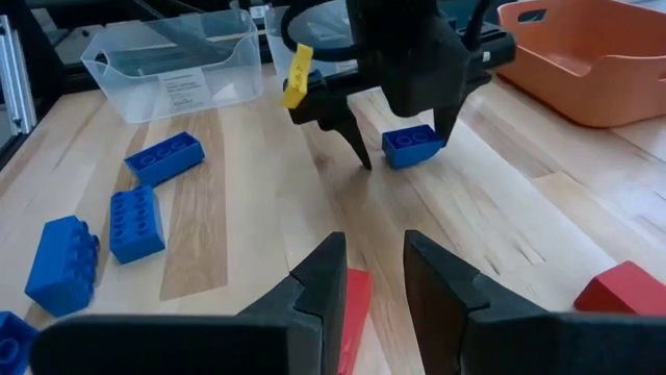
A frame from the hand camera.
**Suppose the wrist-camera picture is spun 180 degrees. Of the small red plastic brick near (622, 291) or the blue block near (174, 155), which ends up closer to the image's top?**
the small red plastic brick

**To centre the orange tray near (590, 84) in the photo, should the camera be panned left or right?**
right

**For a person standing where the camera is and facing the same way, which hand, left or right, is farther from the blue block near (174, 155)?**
right

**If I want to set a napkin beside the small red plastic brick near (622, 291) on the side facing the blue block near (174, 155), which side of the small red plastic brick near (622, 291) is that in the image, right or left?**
left

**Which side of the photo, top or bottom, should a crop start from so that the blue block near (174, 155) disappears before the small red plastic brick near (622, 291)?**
top

